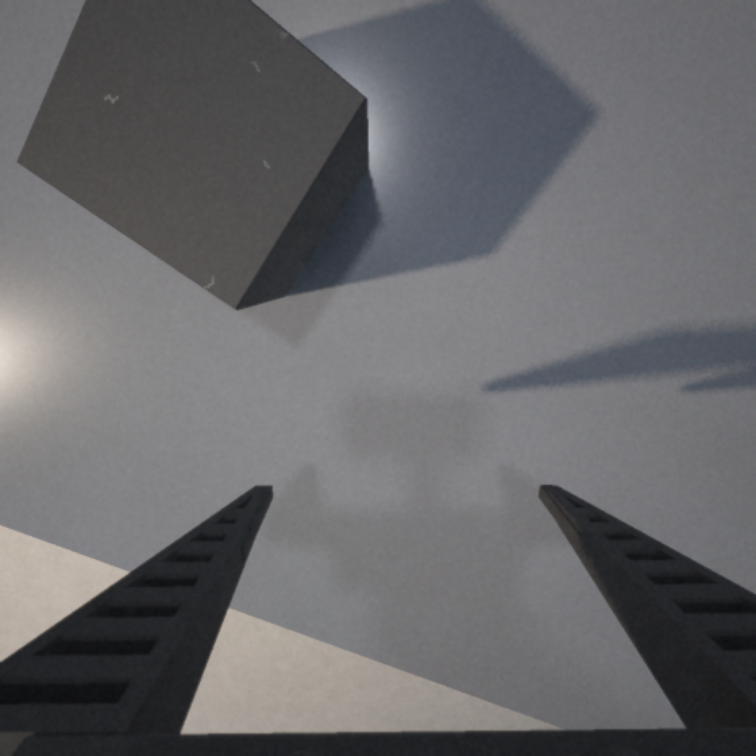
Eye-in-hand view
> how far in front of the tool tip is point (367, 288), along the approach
roughly 57 millimeters
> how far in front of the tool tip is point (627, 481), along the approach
roughly 58 millimeters
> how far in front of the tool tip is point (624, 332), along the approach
roughly 58 millimeters
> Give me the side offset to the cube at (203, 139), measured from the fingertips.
left: 48 millimeters
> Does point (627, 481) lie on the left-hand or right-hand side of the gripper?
right
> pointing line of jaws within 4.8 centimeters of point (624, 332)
no
